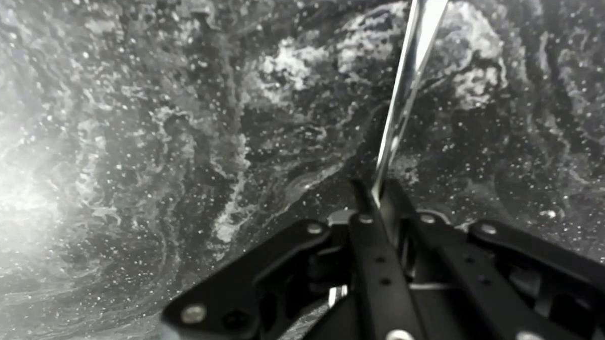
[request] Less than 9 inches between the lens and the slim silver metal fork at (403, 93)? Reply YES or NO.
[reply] YES.
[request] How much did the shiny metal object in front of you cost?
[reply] I can't tell its price from the photo.
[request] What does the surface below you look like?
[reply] It's a dark, stone-like surface with pale swirls and white specks.
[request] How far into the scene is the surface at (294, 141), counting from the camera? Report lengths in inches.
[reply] 6.4 inches.
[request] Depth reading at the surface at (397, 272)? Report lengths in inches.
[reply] 3.6 inches.
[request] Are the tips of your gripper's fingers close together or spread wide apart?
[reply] The tips of my gripper's fingers are close together.
